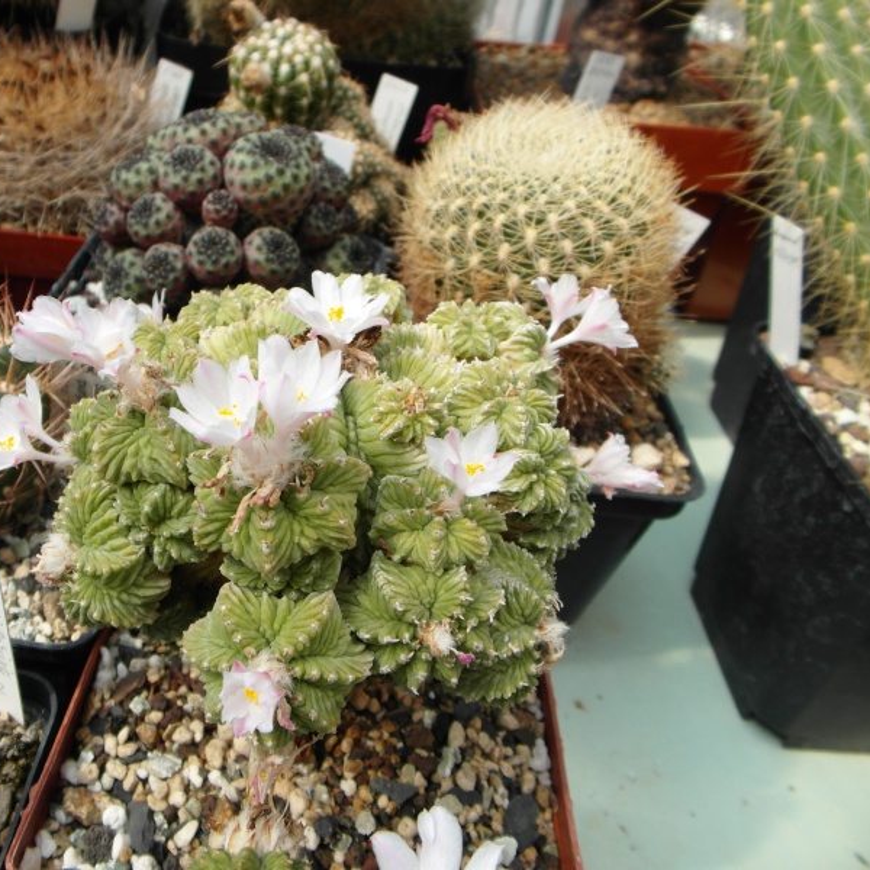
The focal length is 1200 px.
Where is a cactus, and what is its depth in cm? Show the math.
Position in the image: (551, 231)
Endpoints: (453, 132), (667, 376)
Size in the image = √((667 - 453)² + (376 - 132)²) = 325 px
True size ≈ 10.5 cm
Distance = focal length · true size / size in the image = 1200 · 10.5 / 325 = 38.8 cm
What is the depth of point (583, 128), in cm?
40.0
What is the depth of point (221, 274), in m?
0.399
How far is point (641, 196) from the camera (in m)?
0.384
